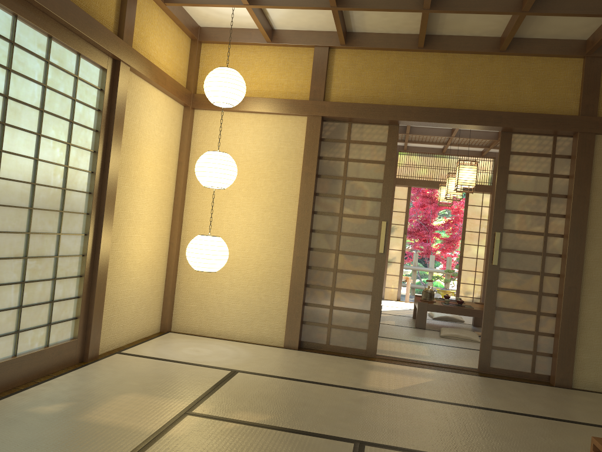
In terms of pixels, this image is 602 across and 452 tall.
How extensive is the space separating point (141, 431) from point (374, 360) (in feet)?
8.68

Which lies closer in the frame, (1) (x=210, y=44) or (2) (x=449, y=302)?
(1) (x=210, y=44)

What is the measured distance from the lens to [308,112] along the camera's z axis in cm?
497

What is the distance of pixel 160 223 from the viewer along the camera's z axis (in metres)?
4.90

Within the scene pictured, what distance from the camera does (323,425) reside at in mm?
2998

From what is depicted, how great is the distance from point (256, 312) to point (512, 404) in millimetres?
2390

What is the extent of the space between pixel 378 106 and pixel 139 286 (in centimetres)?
271

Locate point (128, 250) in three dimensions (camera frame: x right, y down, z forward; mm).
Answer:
(-1438, 203, 4346)

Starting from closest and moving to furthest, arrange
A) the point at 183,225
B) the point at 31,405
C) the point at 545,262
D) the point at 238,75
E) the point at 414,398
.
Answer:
the point at 31,405 → the point at 414,398 → the point at 238,75 → the point at 545,262 → the point at 183,225

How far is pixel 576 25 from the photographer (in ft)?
14.1

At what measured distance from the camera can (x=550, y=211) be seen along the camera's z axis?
15.6 ft

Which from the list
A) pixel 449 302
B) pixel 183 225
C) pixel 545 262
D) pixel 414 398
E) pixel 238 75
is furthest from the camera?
pixel 449 302

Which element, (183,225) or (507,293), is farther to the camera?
(183,225)

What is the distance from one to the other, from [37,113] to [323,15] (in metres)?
2.60

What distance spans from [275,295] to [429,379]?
162 centimetres

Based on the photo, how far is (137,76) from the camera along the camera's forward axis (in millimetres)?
4206

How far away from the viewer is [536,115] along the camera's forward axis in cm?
462

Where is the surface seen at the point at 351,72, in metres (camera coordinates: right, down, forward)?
(0.49, -1.47, 4.98)

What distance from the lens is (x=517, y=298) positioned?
4.78 metres

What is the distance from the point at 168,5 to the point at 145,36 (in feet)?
1.26

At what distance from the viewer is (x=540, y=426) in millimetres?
3377

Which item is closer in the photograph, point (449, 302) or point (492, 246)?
point (492, 246)

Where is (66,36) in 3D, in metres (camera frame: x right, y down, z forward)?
(-1.48, -1.19, 3.28)
